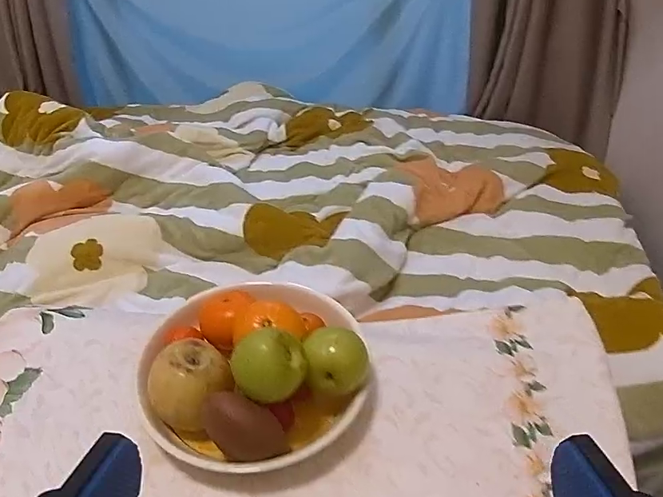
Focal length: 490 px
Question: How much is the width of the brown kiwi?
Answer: 60mm

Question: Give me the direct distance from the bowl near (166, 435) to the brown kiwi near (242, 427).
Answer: 76mm

